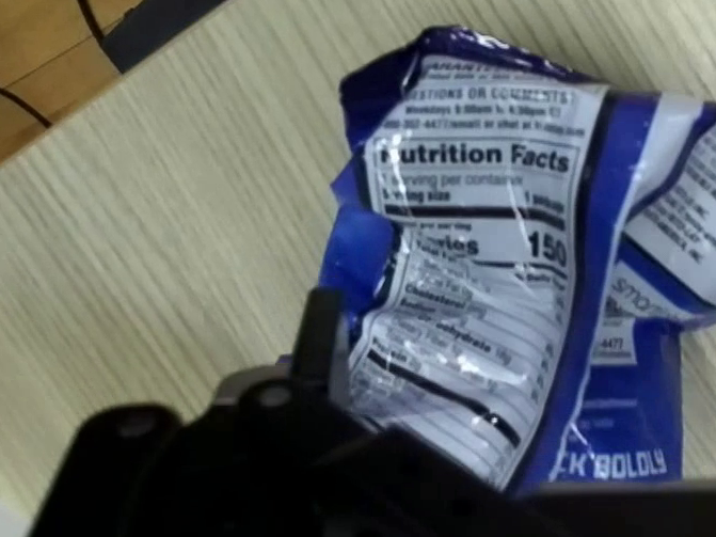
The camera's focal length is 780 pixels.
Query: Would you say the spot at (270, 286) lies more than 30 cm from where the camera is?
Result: No
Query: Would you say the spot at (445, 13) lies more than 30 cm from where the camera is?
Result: No
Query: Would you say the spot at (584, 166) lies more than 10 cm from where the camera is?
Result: Yes
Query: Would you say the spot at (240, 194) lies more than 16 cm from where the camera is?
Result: Yes
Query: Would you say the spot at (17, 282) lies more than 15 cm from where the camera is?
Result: Yes
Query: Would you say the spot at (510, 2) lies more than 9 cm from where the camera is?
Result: Yes
